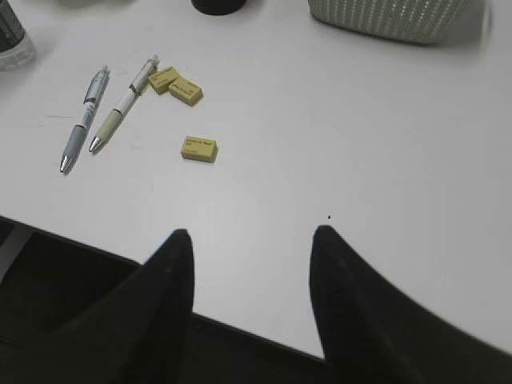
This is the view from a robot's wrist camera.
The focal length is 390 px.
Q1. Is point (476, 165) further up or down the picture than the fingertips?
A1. Point (476, 165) is further up in the picture.

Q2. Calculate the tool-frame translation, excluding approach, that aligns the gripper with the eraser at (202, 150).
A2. Shift 1.8in left and 2.3in down.

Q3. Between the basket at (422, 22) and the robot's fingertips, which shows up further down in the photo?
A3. In the photo, the robot's fingertips appear further down.

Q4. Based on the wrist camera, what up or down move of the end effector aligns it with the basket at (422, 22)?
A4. Nudge it 1.9in up.

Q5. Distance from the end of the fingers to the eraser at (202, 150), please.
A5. That's about 10.3in.

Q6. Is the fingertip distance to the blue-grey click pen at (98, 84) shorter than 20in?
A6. Yes

